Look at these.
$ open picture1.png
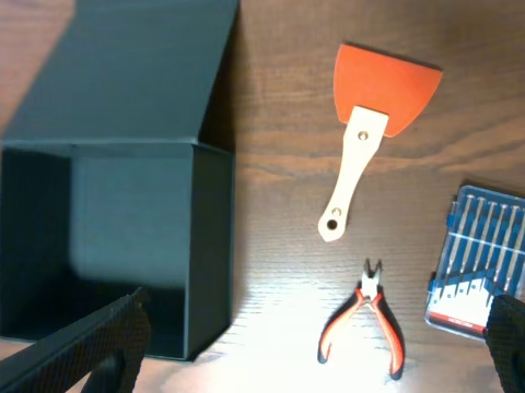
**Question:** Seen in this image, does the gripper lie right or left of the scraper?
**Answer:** left

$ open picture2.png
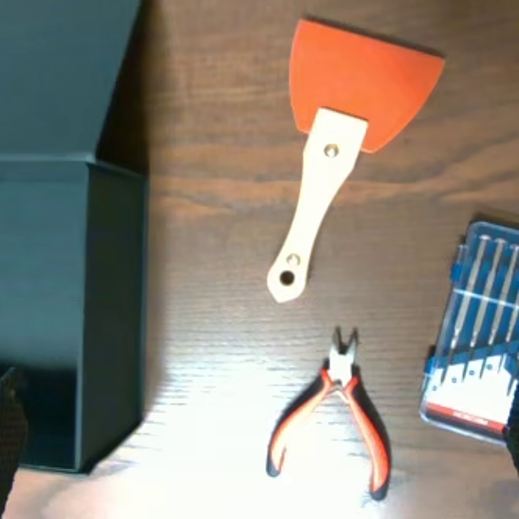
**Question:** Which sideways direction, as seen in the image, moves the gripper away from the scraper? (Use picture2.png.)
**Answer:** left

